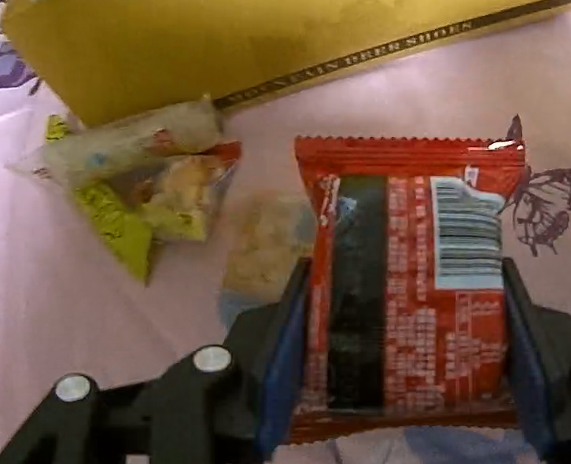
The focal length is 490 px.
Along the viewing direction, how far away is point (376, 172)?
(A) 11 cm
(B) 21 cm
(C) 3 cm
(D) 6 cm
A
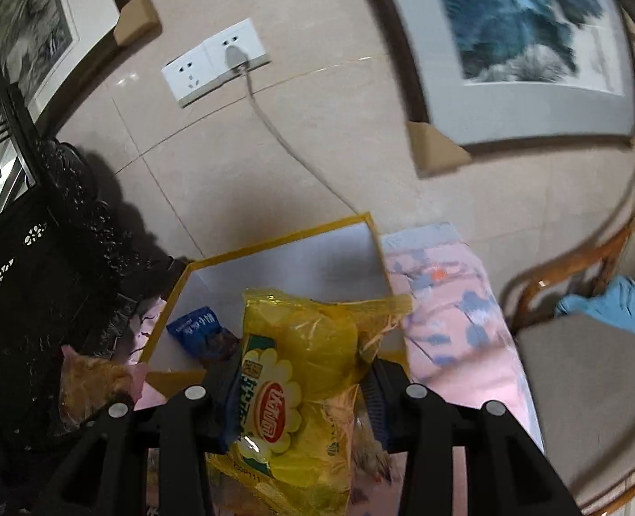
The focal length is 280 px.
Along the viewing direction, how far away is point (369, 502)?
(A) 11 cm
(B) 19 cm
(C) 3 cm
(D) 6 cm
B
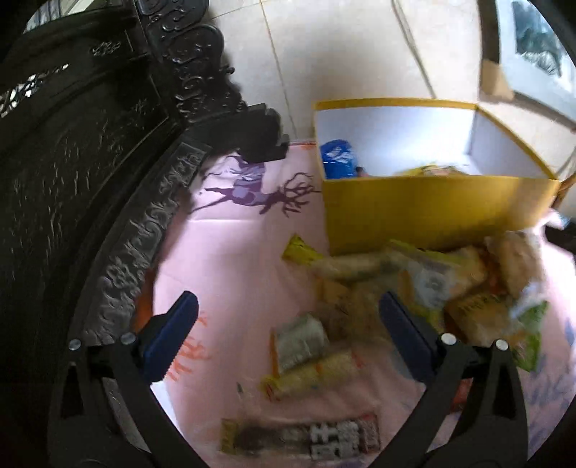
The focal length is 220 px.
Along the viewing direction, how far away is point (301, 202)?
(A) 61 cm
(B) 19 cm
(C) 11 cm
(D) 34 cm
D
